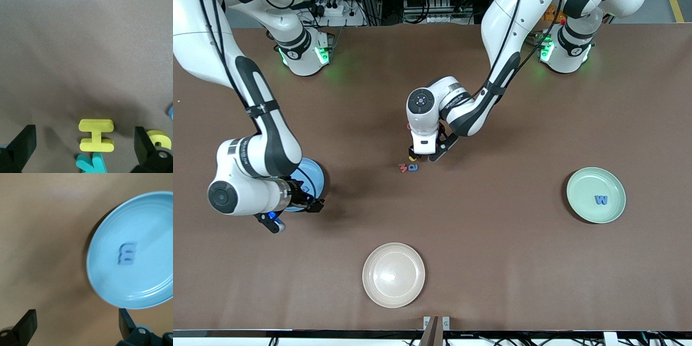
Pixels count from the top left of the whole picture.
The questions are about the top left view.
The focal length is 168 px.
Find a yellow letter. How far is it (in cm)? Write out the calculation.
Pixel: (96, 135)
Opposite edges: (96, 119), (96, 152)
Size in pixels = 152 - 119 = 33 px
Actual size ≈ 3.1 cm
Depth = focal length · actual size / size in pixels = 168 · 3.1 / 33 = 15.8 cm
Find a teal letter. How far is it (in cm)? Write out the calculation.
Pixel: (93, 164)
Opposite edges: (75, 162), (104, 162)
Size in pixels = 104 - 75 = 29 px
Actual size ≈ 2.7 cm
Depth = focal length · actual size / size in pixels = 168 · 2.7 / 29 = 15.6 cm
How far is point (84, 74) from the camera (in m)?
0.15
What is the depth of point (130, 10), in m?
0.13
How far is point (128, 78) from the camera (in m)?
0.14
